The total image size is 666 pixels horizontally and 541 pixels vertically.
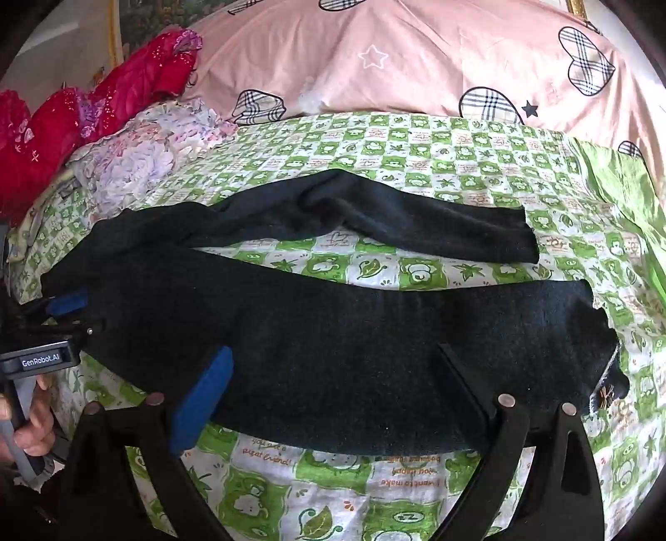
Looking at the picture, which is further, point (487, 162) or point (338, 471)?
point (487, 162)

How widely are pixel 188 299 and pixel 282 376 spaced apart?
4.28 inches

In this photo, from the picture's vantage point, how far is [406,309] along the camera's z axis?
0.179m

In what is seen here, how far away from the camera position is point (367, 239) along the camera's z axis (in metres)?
0.250

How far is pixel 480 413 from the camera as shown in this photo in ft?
0.203

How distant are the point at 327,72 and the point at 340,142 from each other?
0.634ft

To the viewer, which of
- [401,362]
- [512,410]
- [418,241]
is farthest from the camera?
[418,241]

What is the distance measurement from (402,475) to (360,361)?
7.7cm

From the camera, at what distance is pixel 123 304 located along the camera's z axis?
0.599 feet

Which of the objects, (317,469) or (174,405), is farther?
(317,469)

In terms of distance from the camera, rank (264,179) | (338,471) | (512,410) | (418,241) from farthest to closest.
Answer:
(264,179)
(418,241)
(338,471)
(512,410)

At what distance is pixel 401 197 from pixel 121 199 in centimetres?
48.8

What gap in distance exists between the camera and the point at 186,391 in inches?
2.70

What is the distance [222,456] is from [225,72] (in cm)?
72.9

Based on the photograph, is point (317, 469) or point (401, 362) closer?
point (317, 469)

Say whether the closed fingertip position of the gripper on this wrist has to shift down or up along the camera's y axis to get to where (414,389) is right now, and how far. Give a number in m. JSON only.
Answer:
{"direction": "down", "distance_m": 0.031}

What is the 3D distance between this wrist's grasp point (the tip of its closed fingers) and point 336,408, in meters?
0.040

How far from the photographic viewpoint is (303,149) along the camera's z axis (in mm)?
407

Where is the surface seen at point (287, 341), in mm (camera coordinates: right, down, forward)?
(-28, 45, 166)

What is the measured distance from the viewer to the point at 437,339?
0.156 metres

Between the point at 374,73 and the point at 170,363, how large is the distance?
58.2 centimetres

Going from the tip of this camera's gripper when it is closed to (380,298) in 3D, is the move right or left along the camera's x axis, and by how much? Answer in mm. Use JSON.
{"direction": "right", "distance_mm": 36}

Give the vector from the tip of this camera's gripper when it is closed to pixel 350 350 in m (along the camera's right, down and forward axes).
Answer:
(0.012, 0.012, 0.030)

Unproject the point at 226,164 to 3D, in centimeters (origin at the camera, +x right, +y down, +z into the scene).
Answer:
(-17.9, -19.1, 38.8)

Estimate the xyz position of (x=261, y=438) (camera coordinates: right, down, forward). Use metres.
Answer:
(-0.039, 0.093, 0.120)

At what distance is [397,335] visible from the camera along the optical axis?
0.540ft

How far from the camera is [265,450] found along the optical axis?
0.119 m
